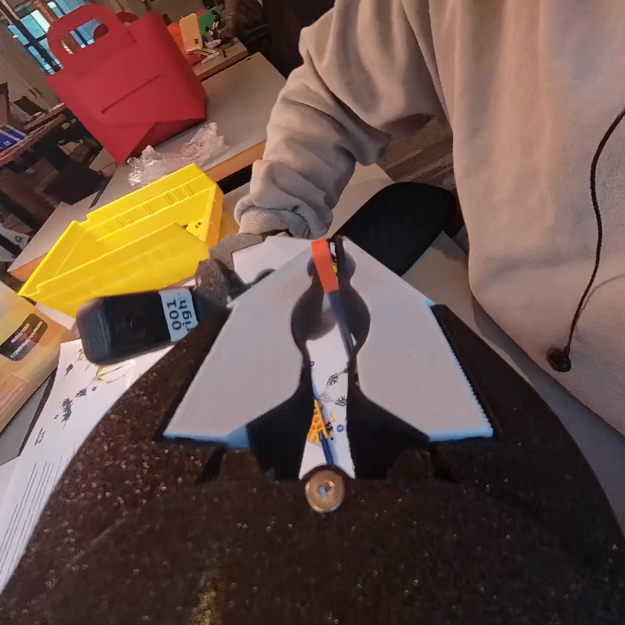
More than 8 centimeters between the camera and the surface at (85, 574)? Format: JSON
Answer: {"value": false}
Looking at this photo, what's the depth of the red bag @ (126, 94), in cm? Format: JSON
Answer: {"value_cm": 88.1}
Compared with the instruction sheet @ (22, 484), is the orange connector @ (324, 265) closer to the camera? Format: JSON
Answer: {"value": true}
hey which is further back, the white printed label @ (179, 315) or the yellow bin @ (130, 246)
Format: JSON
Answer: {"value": "yellow bin"}
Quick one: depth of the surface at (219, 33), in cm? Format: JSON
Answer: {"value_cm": 279.3}
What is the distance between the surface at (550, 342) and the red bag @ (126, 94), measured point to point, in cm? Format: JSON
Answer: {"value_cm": 111.6}
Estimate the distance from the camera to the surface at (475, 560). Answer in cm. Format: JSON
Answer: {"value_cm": 4.7}
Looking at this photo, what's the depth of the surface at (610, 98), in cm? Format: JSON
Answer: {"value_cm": 13.3}
